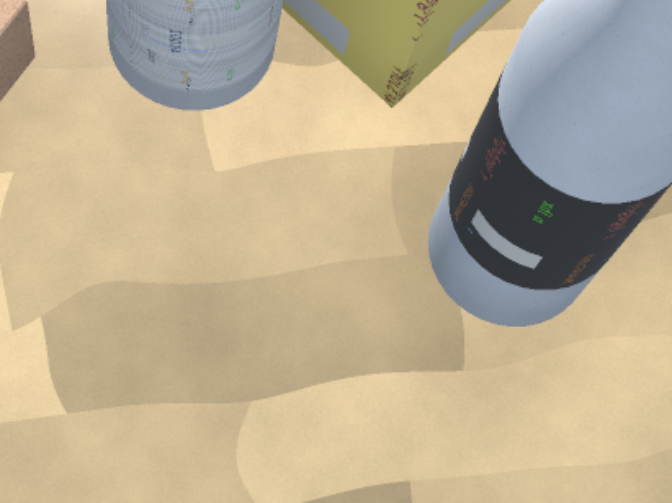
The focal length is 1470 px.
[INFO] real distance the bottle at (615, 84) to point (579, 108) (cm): 1.4
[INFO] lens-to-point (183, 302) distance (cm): 51.3
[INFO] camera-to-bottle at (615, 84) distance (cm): 37.5
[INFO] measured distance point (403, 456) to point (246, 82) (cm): 14.6
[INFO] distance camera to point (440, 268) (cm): 52.0
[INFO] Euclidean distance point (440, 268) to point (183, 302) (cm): 9.1
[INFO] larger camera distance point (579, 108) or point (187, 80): point (187, 80)
